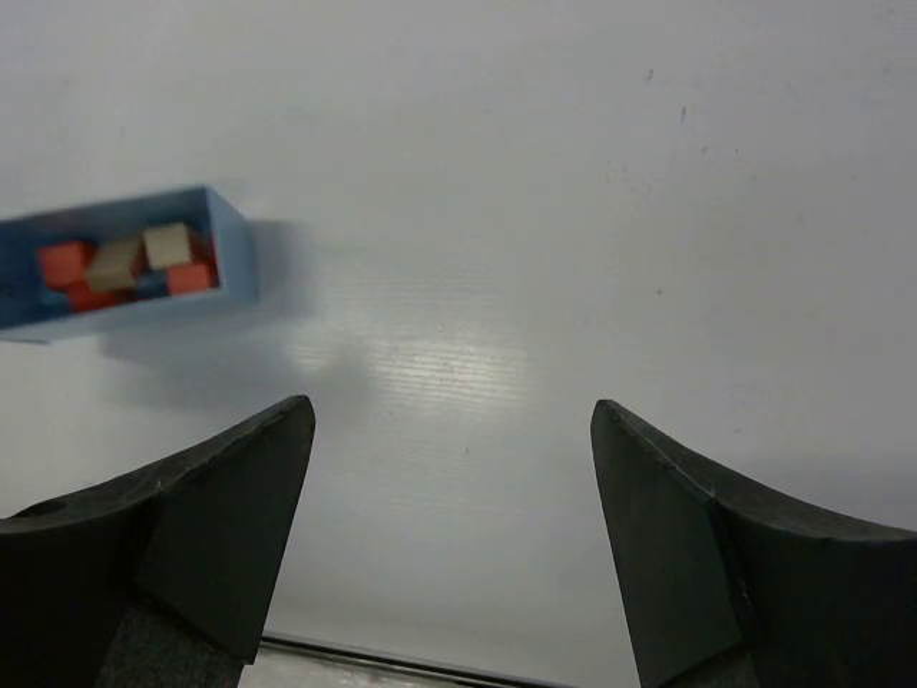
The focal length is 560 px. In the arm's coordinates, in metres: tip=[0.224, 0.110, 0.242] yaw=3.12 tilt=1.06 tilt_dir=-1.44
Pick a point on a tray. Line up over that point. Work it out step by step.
Tray: pixel (237, 258)
Going straight down, the gripper lands at: (556, 427)
Offset right in the image ~ -0.223 m
Offset up in the image ~ 0.118 m
Image right, in the arm's axes = (cos(yaw), sin(yaw)) = (cos(3.12), sin(3.12)) = (-1.000, 0.022)
Image up, in the arm's axes = (-sin(yaw), cos(yaw)) = (-0.022, -1.000)
Move = offset right * image right + offset up * image up = -0.223 * (-1.000, 0.022) + 0.118 * (-0.022, -1.000) = (0.220, -0.123) m
New position = tip + move = (0.224, 0.110) + (0.220, -0.123) = (0.444, -0.013) m
Distance to move = sqrt(0.220**2 + (-0.123)**2) = 0.252 m
Lined up to begin with (within 0.02 m)? 0.252 >= 0.02, so no
